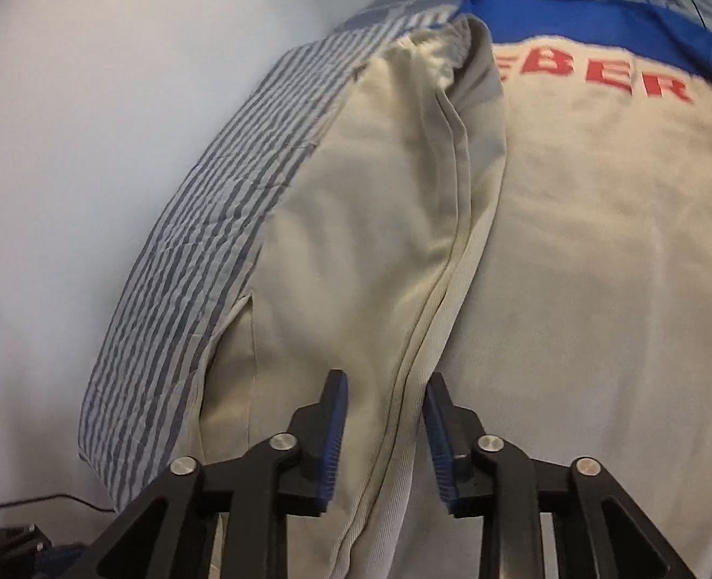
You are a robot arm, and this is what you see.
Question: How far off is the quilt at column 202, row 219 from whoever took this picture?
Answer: about 32.1 cm

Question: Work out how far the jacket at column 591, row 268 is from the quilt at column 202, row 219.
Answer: about 33.7 cm

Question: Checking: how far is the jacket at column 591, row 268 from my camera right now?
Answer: about 12.7 cm

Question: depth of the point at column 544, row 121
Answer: about 17.4 cm

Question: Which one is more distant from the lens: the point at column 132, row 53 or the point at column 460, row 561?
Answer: the point at column 132, row 53

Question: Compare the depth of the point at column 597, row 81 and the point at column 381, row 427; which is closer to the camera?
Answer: the point at column 381, row 427

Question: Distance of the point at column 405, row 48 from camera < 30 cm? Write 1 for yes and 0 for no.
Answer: 1

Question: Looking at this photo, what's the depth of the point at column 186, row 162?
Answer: about 44.4 cm

